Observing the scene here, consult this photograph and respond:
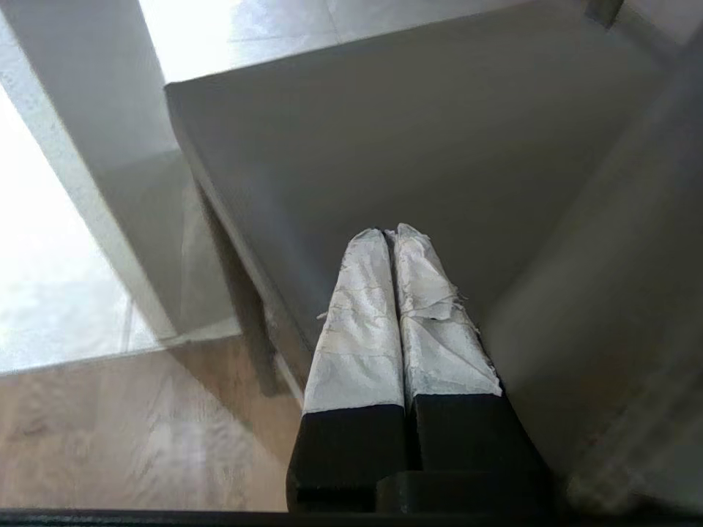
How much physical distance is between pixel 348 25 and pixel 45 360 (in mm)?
1314

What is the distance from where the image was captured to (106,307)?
93.4 cm

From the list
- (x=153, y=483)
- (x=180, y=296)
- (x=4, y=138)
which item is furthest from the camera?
(x=4, y=138)

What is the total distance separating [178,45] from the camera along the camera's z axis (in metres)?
1.571

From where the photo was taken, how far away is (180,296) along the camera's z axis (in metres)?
0.942

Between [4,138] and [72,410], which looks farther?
[4,138]

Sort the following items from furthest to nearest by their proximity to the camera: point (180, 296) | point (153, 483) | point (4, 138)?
point (4, 138) > point (180, 296) > point (153, 483)

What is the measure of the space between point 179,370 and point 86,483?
0.222 metres

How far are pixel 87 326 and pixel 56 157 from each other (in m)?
0.435

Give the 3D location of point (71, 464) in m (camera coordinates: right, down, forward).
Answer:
(-0.457, 0.328, 0.762)

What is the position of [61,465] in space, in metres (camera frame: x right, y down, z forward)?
(-0.472, 0.330, 0.760)

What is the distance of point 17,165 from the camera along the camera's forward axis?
1201 mm

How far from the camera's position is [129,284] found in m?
0.788

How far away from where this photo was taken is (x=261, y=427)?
31.27 inches

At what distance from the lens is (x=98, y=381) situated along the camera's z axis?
33.16 inches

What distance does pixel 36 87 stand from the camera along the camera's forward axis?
1.826 ft

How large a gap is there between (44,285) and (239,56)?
930 mm

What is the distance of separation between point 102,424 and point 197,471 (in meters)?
0.192

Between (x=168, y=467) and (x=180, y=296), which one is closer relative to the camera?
(x=168, y=467)

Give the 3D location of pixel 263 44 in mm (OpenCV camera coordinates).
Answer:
(-287, -711, 1543)

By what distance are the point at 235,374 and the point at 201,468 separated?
6.44 inches

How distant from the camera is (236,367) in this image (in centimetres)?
85.4
